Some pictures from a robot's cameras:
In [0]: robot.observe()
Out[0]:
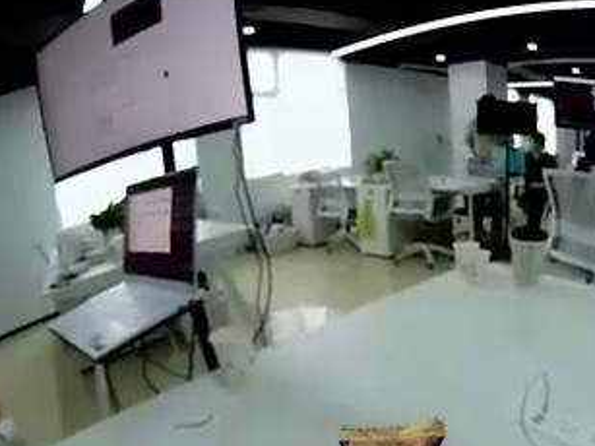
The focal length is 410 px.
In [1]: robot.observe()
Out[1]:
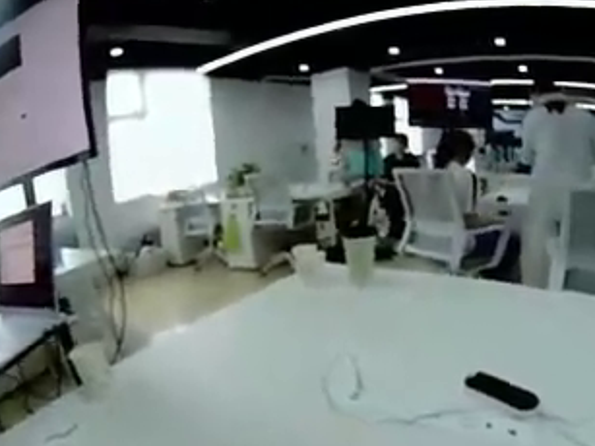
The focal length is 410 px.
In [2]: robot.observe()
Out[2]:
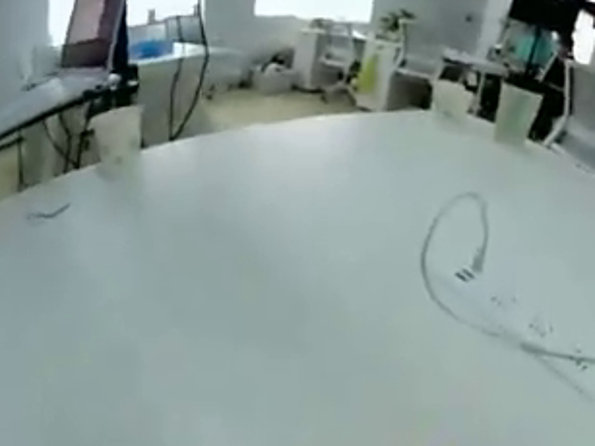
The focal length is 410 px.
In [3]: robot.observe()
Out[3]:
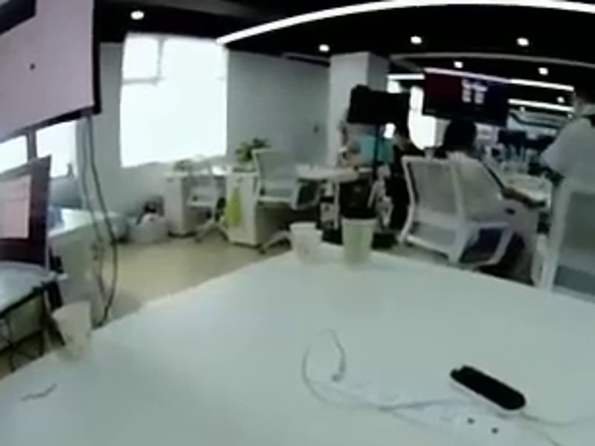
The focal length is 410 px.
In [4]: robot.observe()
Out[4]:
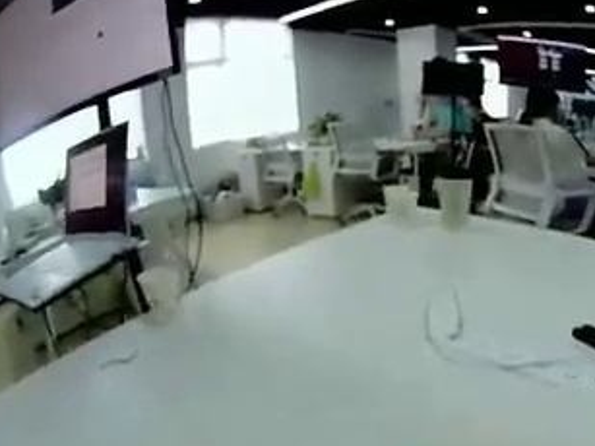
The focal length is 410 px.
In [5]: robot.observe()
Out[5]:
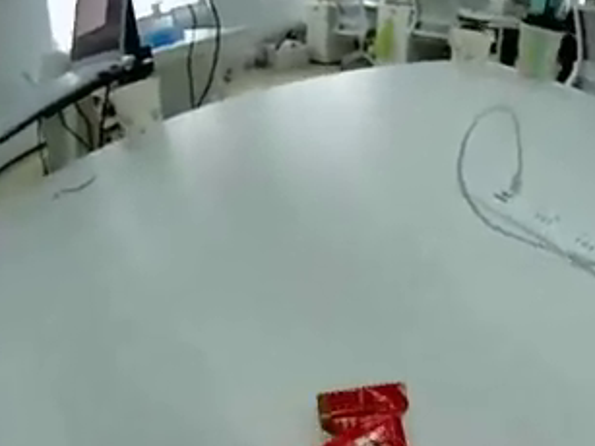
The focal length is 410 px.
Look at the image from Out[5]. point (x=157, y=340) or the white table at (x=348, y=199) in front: point (x=157, y=340)
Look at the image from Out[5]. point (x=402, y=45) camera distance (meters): 3.37
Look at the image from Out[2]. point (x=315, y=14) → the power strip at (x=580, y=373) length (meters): 5.12
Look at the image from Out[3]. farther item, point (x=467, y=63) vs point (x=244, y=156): point (x=467, y=63)
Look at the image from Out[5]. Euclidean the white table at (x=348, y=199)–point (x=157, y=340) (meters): 0.18
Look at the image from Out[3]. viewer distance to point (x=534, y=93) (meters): 5.18
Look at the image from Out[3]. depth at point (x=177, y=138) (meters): 5.15
